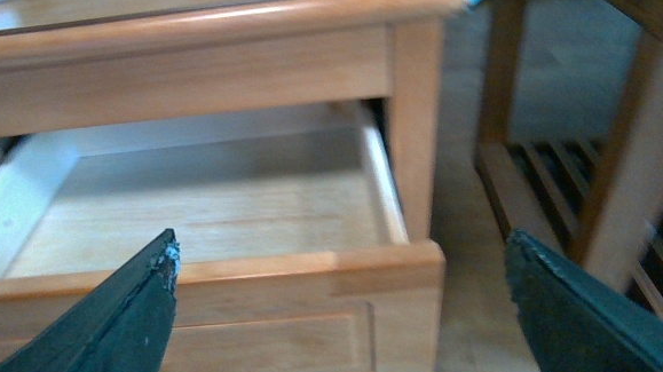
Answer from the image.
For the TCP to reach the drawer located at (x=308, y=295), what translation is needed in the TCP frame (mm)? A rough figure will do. 2 millimeters to the left / 130 millimeters down / 97 millimeters forward
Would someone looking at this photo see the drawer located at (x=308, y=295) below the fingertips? yes
